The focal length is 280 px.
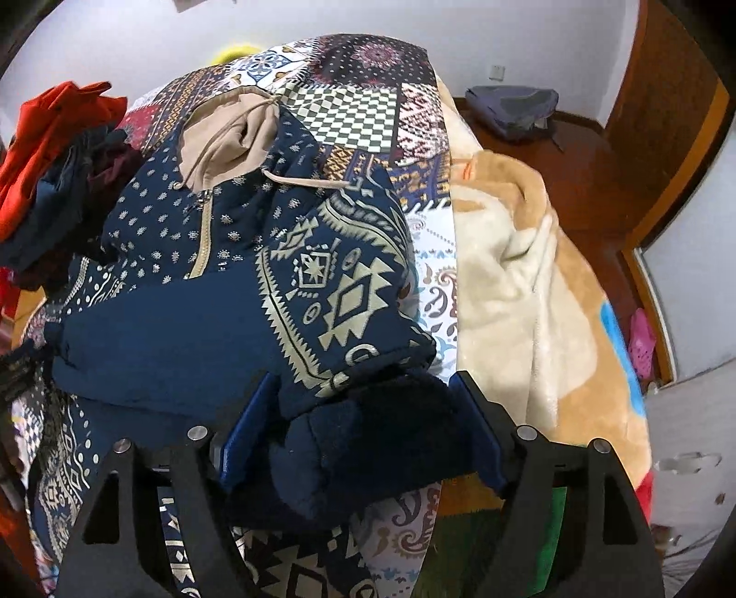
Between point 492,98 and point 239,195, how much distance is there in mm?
1282

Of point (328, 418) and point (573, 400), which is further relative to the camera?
point (573, 400)

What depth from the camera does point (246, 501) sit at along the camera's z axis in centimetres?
7.6

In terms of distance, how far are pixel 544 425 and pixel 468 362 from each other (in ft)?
0.20

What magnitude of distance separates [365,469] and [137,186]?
379mm

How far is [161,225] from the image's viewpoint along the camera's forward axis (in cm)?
24.9

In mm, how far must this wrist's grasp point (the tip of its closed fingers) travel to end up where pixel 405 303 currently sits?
45

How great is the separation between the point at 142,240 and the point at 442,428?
32.5 cm

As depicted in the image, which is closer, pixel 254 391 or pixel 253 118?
pixel 254 391

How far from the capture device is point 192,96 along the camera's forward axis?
1.364ft

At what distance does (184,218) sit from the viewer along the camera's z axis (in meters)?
0.25

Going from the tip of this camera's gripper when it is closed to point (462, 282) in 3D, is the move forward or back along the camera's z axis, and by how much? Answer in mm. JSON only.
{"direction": "forward", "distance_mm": 27}

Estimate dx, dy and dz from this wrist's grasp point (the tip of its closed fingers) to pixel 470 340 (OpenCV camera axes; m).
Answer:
(0.055, -0.018, 0.007)

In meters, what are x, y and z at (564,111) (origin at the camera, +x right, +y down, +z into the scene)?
(1.256, -1.180, 1.084)

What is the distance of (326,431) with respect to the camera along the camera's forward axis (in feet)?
0.31

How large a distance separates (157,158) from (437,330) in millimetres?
391

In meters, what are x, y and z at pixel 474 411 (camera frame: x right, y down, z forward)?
(0.039, 0.036, 0.085)

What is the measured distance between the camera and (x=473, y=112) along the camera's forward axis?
1.06 metres

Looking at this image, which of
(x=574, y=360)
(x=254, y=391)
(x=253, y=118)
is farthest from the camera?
(x=253, y=118)

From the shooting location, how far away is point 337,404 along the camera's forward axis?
3.99 inches

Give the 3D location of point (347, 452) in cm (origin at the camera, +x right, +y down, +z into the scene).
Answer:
(-0.4, 5.1, 8.9)

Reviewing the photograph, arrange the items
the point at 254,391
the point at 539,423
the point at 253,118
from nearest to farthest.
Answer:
the point at 254,391 < the point at 539,423 < the point at 253,118

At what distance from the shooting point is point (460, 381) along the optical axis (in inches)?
3.92

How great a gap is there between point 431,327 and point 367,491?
8.4 centimetres

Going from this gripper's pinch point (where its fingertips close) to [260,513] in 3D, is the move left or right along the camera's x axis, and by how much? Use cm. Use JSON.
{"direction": "left", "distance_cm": 3.6}

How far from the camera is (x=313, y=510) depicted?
75 mm
